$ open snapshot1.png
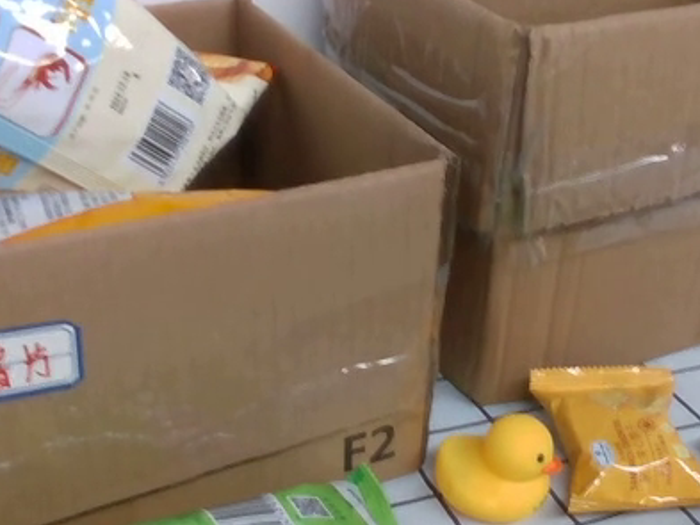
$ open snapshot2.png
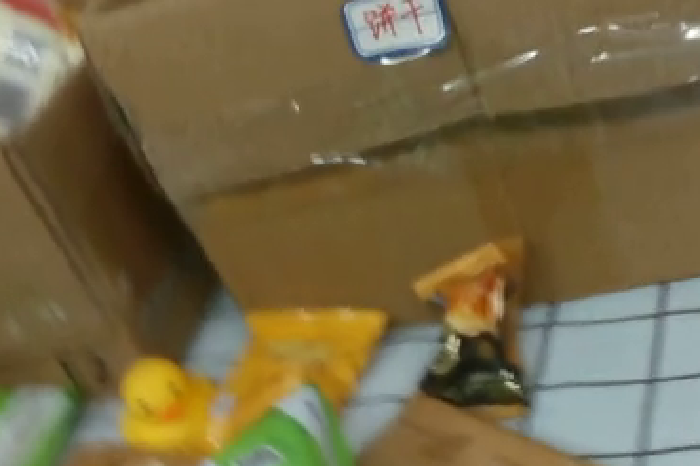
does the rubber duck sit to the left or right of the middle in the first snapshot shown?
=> Right
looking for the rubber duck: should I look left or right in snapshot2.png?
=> Left
